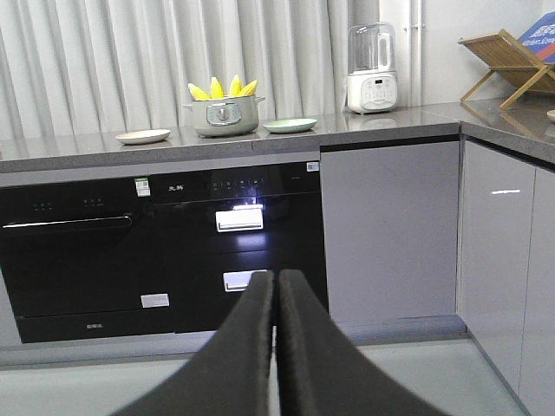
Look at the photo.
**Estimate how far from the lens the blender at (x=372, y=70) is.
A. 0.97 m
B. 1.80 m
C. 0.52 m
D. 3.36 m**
B

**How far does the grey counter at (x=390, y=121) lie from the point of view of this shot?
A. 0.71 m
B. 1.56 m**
B

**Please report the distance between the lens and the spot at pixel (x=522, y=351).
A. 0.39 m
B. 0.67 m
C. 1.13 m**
C

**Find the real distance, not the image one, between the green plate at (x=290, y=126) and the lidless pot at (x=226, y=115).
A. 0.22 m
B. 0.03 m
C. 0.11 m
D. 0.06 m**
A

